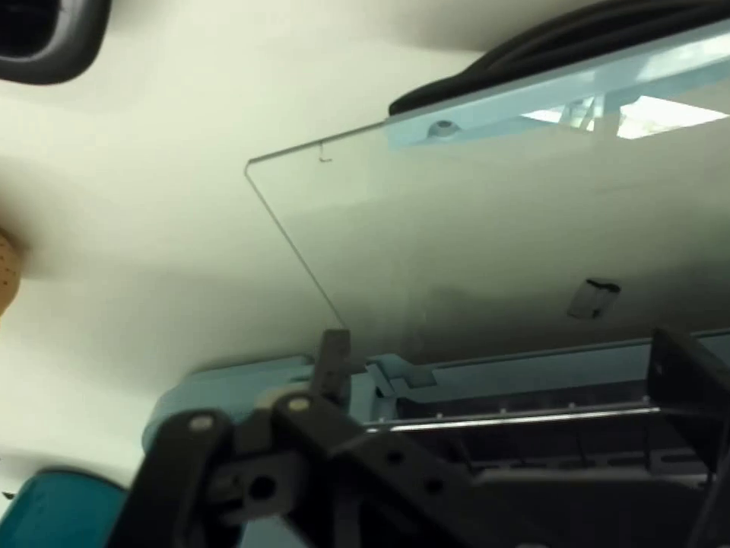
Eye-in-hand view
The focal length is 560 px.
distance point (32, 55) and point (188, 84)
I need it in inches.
~2.1 inches
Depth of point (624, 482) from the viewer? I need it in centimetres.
~9.3 centimetres
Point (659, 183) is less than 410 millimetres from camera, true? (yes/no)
yes
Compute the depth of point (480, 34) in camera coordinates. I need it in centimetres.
~19.4 centimetres
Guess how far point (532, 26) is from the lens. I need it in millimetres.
~190 millimetres
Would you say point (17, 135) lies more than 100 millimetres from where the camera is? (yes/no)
yes
